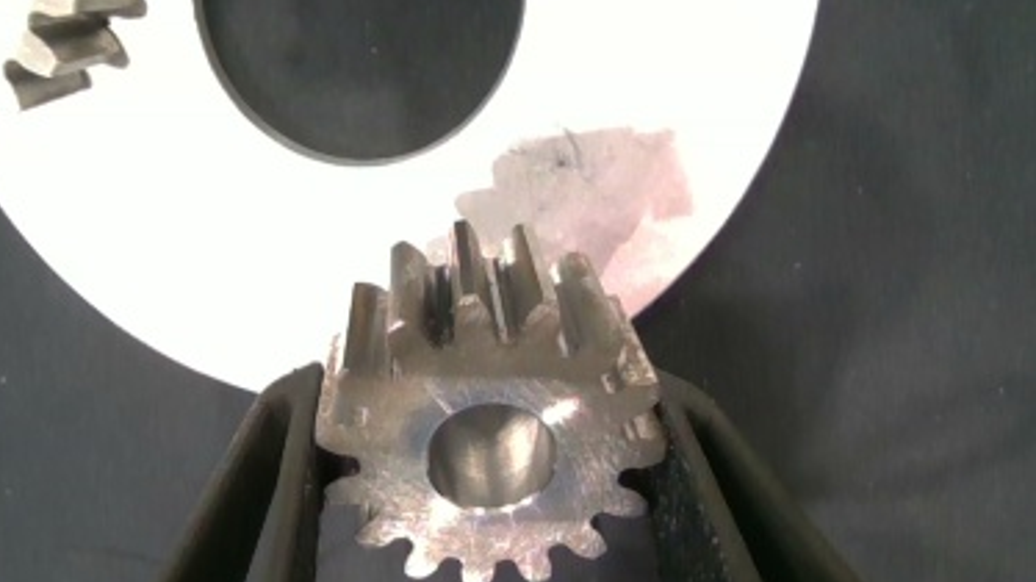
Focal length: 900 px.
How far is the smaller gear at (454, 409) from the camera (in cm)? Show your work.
Physical span ≈ 3.9 cm
Endpoints: (318, 427), (656, 383)
Span in pixels = √((656 - 318)² + (427 - 383)²) = 341 px
Distance from the camera = focal length · physical span / span in pixels = 900 · 3.9 / 341 = 10.3 cm
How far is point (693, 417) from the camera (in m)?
0.107
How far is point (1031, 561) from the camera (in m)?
0.187
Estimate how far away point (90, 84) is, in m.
0.141
